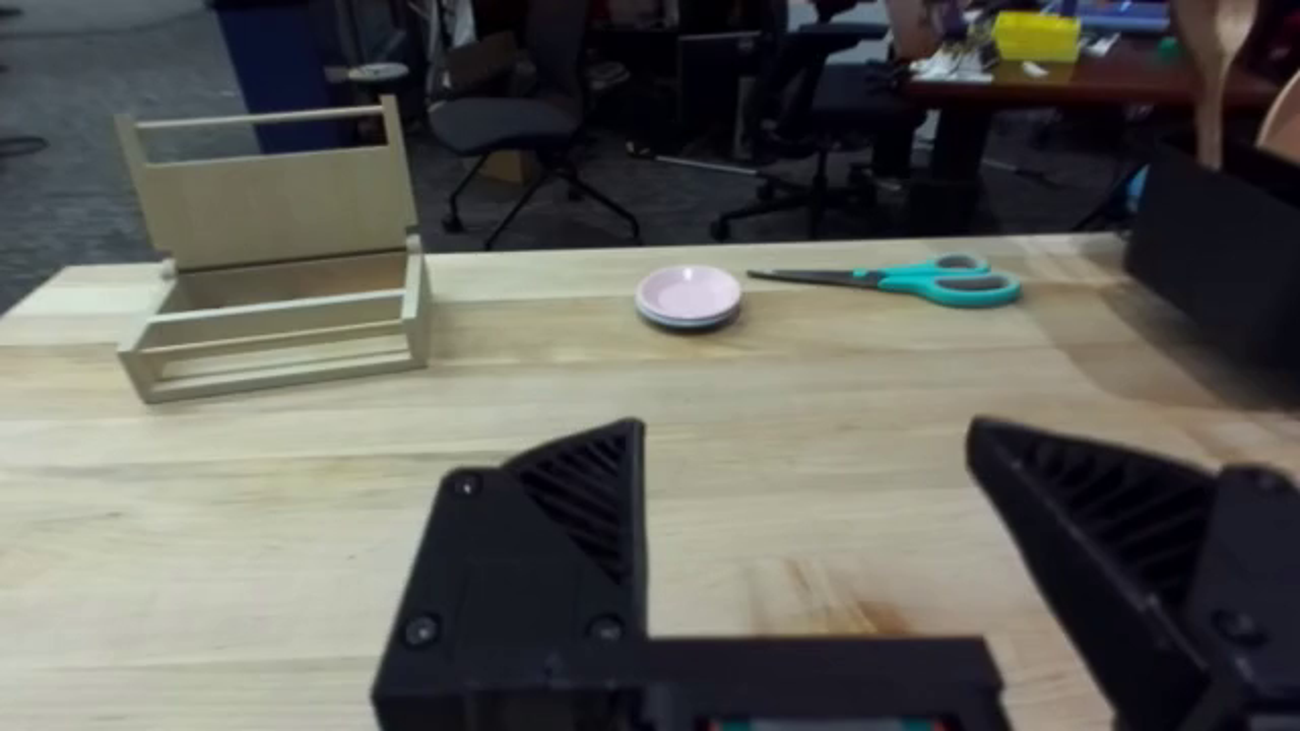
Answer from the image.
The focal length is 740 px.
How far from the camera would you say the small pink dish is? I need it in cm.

57.0 cm

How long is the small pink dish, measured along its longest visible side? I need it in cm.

7.9 cm

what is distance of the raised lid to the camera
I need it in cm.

55.3 cm

